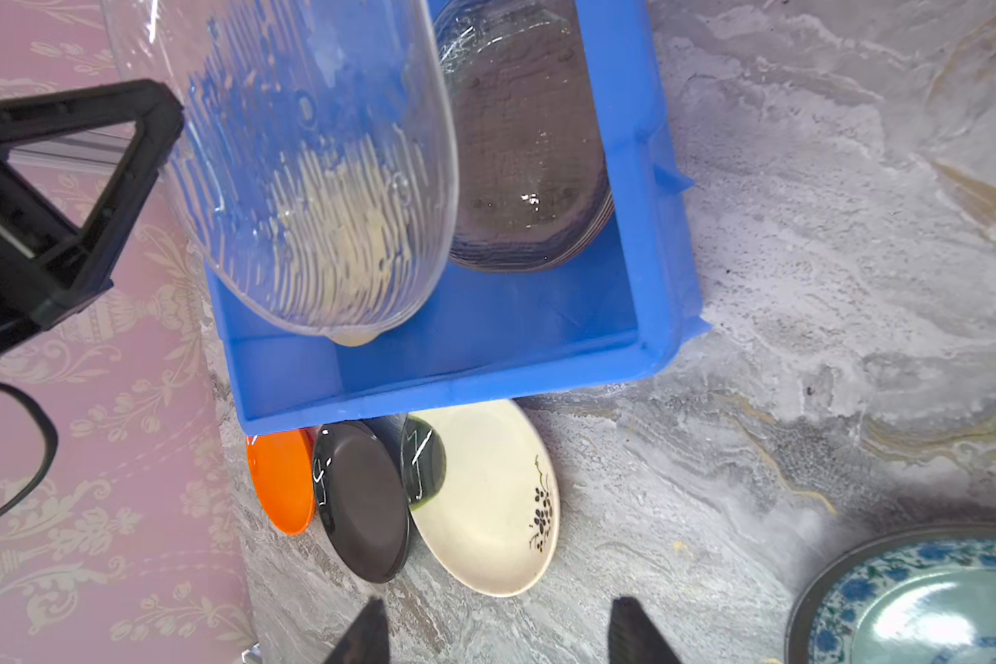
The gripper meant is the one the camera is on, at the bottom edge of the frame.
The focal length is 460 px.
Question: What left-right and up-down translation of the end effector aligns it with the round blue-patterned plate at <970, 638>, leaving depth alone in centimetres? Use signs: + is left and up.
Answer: -19.6, -9.2

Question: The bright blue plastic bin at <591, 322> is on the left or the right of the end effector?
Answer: right

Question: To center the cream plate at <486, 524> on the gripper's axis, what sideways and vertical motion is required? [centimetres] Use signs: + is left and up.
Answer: +0.7, -17.3

